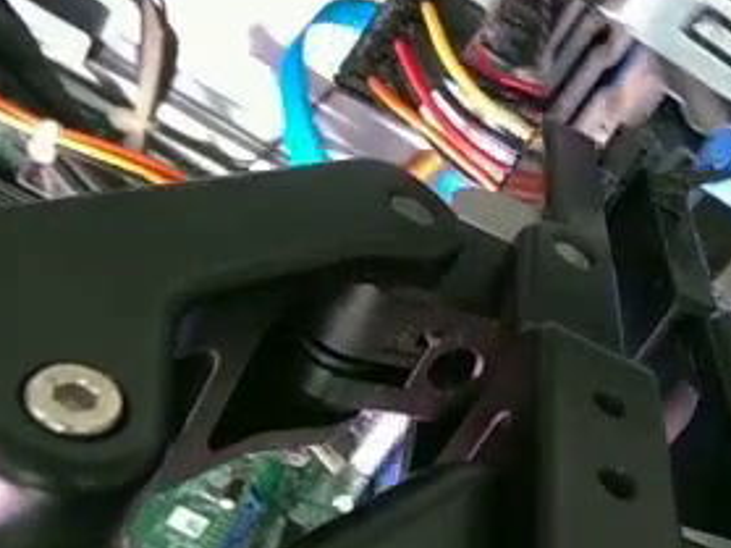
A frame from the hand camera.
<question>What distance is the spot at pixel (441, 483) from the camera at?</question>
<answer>8.4 centimetres</answer>
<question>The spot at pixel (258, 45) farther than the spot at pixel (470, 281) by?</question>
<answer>21.3 centimetres</answer>
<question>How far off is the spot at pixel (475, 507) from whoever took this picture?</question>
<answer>8.2 centimetres</answer>
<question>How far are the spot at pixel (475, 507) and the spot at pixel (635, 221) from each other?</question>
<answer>8.1 centimetres</answer>
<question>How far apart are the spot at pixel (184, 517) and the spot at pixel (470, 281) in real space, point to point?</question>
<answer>31.4 centimetres</answer>
